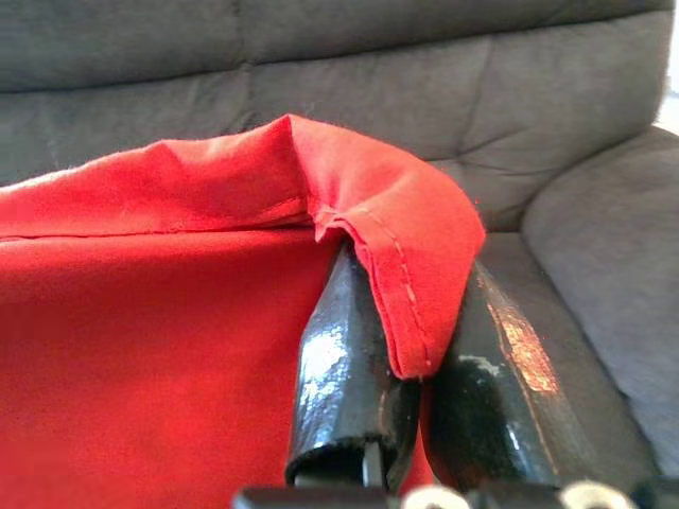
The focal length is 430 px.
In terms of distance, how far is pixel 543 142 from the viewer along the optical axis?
2.298ft

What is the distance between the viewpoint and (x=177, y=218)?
0.315 ft

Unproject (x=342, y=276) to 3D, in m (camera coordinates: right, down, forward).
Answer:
(0.000, 0.004, 0.065)

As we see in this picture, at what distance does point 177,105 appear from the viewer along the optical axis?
803 millimetres

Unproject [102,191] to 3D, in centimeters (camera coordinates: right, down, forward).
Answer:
(-5.3, -1.3, 9.4)

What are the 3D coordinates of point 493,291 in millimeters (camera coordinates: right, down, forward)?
(23, 6, 63)

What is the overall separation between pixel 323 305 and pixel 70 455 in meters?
0.089

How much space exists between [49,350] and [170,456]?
38mm

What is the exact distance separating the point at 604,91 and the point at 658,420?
0.507 m

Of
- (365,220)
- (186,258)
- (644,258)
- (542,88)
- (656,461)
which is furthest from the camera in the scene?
(542,88)

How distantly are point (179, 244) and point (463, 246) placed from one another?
2.38 inches

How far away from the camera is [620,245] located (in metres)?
0.524

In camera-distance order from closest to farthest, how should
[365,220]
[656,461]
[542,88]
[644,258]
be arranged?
[365,220] < [656,461] < [644,258] < [542,88]

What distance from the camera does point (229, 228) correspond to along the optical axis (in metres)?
0.097

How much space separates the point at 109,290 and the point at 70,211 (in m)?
0.020

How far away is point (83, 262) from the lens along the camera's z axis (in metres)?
0.092

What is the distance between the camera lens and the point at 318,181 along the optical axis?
8.8 cm

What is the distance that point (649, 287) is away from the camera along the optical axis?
46.1 cm

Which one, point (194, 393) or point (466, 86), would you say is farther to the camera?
point (466, 86)

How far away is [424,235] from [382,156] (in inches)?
0.89

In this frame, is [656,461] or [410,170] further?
[656,461]

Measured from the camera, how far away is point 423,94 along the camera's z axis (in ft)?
2.353

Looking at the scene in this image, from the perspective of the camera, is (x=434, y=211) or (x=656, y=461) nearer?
(x=434, y=211)
